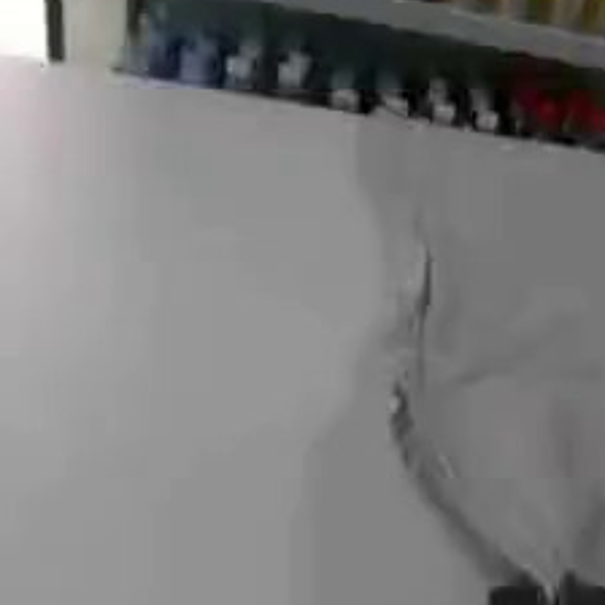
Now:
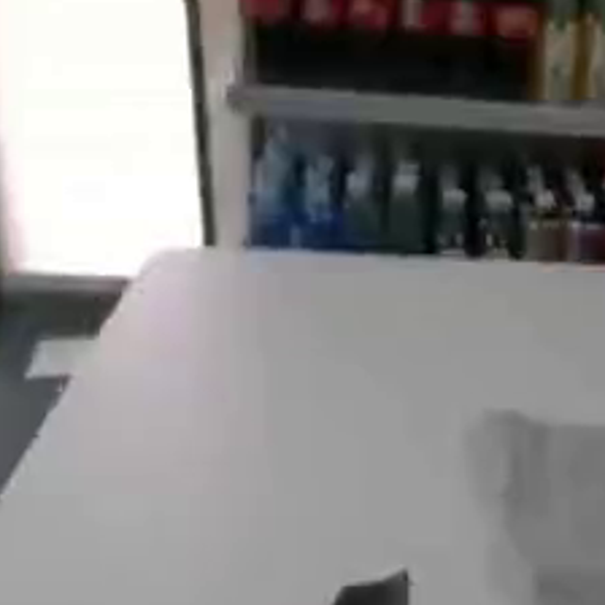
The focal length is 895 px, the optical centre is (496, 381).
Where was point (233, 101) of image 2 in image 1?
out of view
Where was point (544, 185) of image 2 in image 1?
[446, 97]
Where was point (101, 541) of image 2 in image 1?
out of view
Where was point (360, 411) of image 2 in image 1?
[115, 239]
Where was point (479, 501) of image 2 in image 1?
[242, 351]
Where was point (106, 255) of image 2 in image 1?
out of view
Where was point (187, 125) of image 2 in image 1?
out of view
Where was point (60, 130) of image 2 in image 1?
out of view
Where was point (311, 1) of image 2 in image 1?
out of view
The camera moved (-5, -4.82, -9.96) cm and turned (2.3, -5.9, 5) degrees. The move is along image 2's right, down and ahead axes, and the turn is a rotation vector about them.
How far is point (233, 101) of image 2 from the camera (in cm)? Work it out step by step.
Match in image 1: out of view, so can't triangulate
Estimated depth ≈ 130.5 cm
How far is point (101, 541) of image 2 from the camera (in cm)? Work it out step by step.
Match in image 1: out of view, so can't triangulate
Estimated depth ≈ 38.3 cm
